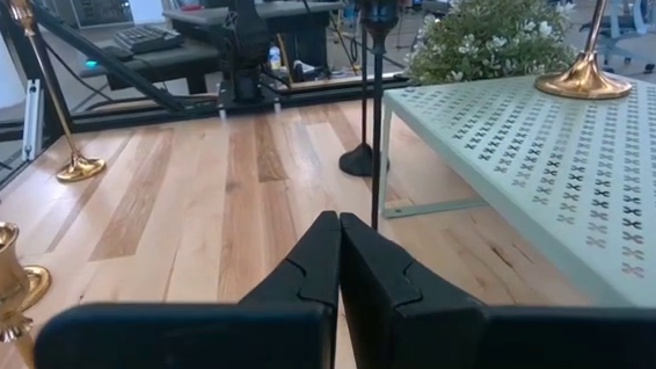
Work out how the tool tip must move in its own frame to touch the gold candle stick holder at (38, 275). Reply in plain English. -> The gold candle stick holder at (38, 275) is 25.9 centimetres left, 16.7 centimetres down and 19.7 centimetres forward.
